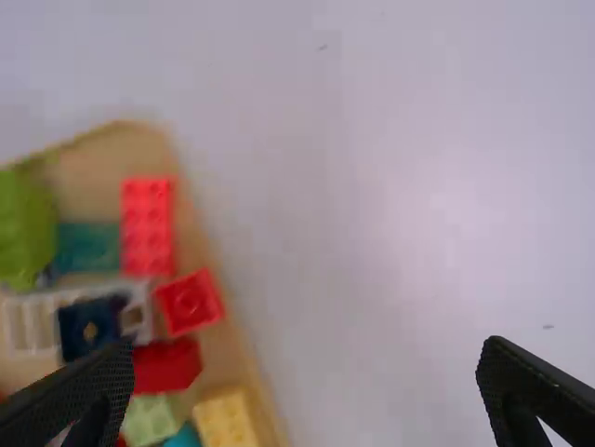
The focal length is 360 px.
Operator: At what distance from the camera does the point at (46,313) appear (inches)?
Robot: approximately 8.8 in
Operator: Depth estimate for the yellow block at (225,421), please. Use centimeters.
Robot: approximately 22.1 cm
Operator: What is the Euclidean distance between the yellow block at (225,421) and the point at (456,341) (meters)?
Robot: approximately 0.154 m
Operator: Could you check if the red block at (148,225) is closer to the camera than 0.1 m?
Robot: nope
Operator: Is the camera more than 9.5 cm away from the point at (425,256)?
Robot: yep
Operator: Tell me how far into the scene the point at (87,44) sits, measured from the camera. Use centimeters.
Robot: approximately 24.2 cm
